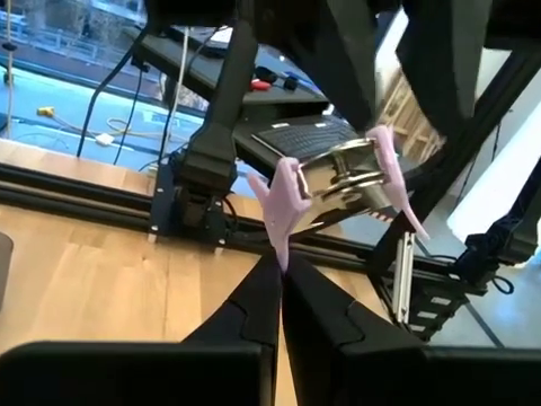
[request] What distance separates point column 513, row 333 from the camera? Use meters. Reply in plain English.
[reply] Approximately 2.40 m.
[request] Give me the range from the camera to point column 273, row 321. Use meters. Reply in plain English.
[reply] 0.07 m, roughly.
[request] closest to cam between point column 239, row 102 and point column 246, row 217? Reply in plain English.
[reply] point column 239, row 102
[request] Work out how far point column 144, row 117 is from the camera's viewpoint. Use meters. Reply in plain English.
[reply] Point column 144, row 117 sits about 2.89 m away.
[request] Could you estimate how far point column 19, row 122 is from the camera? Use meters. Reply in plain English.
[reply] Approximately 2.18 m.
[request] What is the distance between the camera and point column 123, row 149? Use meters. Reply in plain English.
[reply] Estimated at 2.36 m.
